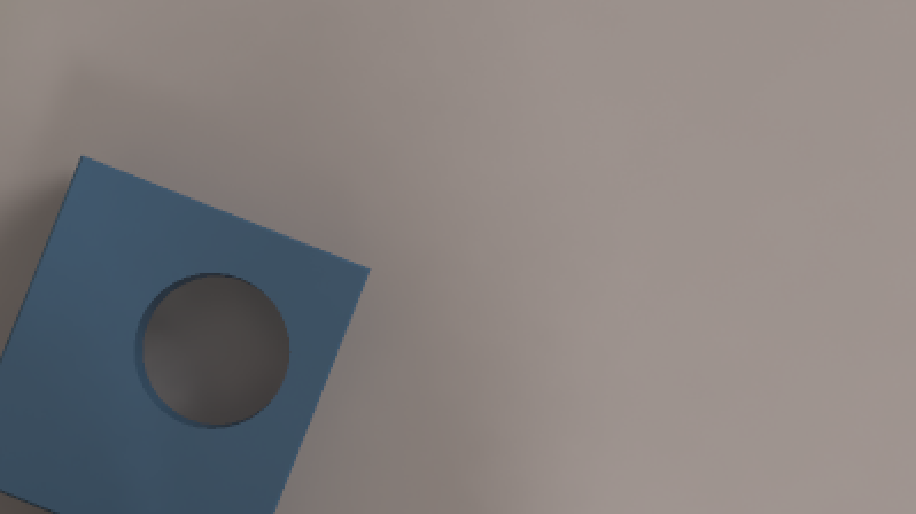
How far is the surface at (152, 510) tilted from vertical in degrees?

90 degrees.

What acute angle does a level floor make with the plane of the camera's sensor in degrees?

4 degrees.

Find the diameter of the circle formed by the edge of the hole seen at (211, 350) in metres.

0.027 metres.

